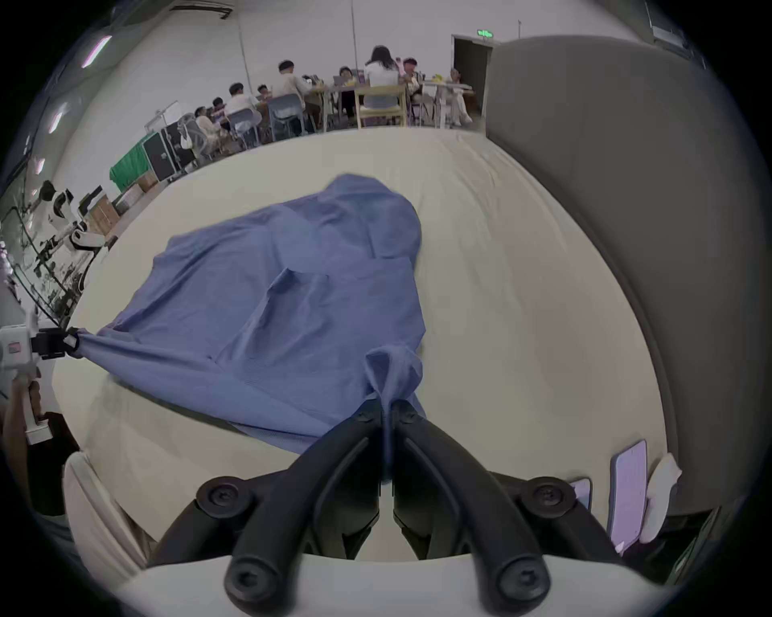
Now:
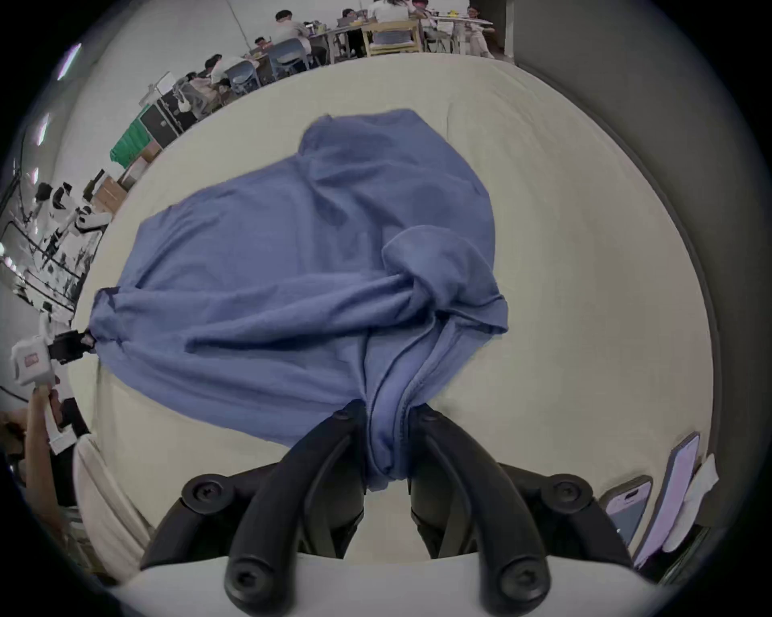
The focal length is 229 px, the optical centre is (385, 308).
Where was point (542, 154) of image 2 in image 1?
[484, 239]
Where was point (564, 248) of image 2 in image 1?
[488, 319]
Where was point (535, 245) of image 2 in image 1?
[464, 320]
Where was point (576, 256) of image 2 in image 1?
[498, 324]
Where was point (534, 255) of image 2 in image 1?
[462, 328]
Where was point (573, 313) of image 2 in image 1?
[490, 366]
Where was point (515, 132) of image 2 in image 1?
[465, 220]
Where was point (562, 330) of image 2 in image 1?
[480, 379]
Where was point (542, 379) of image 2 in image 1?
[465, 412]
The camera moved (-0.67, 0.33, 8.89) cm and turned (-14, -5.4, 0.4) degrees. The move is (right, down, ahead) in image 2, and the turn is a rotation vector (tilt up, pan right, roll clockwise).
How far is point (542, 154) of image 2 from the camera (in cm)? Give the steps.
Same point in image 1: (484, 239)
Lens distortion: too large to triangulate
Depth by eye ≈ 20.1 cm
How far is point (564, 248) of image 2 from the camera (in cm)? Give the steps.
Same point in image 1: (488, 319)
Lens distortion: too large to triangulate
Depth by eye ≈ 15.5 cm
